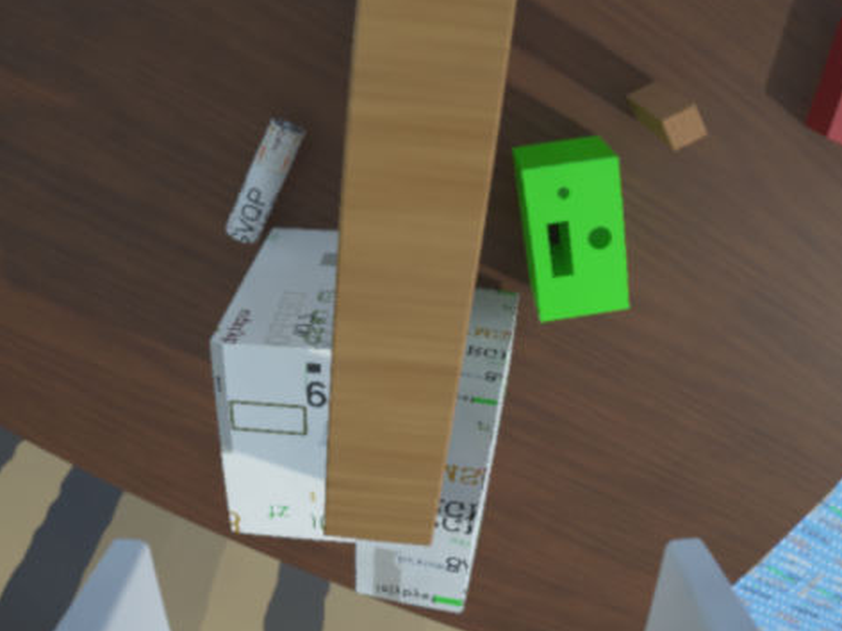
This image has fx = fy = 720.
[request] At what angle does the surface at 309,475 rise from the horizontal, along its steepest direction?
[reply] approximately 0 degrees
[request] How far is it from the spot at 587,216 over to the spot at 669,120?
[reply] approximately 63 millimeters
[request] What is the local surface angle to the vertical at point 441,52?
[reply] approximately 90 degrees
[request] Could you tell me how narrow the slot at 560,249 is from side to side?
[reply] approximately 11 millimeters
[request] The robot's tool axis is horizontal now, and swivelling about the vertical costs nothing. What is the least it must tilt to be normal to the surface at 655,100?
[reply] approximately 0 degrees
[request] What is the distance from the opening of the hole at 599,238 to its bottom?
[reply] approximately 11 millimeters
